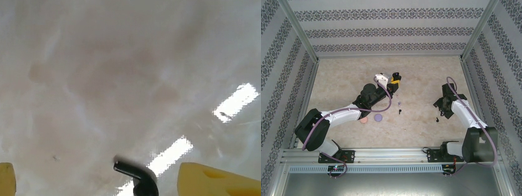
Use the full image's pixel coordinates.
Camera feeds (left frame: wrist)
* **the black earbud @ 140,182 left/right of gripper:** right
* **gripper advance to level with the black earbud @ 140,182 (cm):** 4.2
